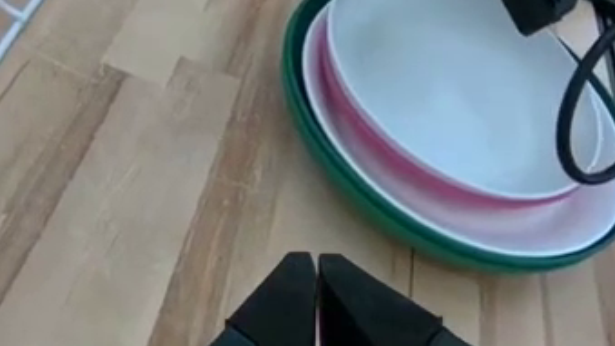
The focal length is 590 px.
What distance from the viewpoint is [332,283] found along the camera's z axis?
9.0cm

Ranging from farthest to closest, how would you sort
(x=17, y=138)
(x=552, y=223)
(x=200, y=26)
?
(x=200, y=26), (x=552, y=223), (x=17, y=138)

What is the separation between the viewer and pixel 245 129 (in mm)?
370

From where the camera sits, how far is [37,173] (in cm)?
30.1

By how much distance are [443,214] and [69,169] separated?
206 mm

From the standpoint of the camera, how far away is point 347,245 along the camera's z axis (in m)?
0.347

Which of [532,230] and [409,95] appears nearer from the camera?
[532,230]

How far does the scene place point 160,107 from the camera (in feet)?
1.169

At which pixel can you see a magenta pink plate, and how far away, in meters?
(401,173), 0.334 meters

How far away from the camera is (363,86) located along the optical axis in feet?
1.243

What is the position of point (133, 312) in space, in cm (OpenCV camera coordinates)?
(-8.5, 6.8, 27.8)

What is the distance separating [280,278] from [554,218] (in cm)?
30.7

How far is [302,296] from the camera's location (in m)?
0.084

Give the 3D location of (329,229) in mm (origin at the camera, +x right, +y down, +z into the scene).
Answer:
(12, 33, 349)

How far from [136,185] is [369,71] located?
167 millimetres

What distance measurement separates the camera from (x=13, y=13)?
13.86 inches

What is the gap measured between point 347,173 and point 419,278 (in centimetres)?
8.1
